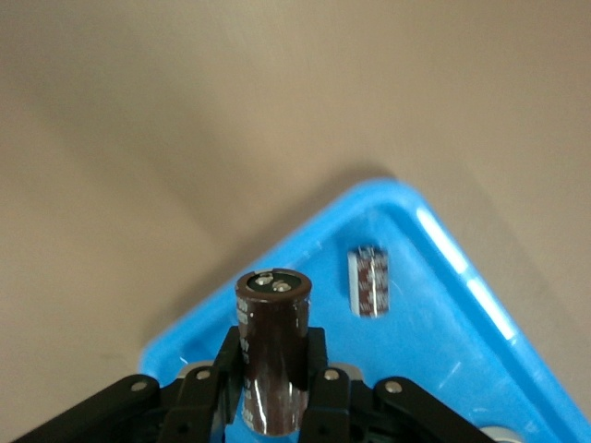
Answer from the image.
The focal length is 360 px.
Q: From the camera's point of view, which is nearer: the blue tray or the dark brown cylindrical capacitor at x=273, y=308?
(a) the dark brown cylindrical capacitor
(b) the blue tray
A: (a)
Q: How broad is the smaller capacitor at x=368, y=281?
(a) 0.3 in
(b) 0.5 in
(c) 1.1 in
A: (c)
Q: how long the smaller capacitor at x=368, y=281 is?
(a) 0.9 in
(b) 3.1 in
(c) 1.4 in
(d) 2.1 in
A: (d)
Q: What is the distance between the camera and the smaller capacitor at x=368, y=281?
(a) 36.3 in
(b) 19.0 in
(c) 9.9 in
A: (c)
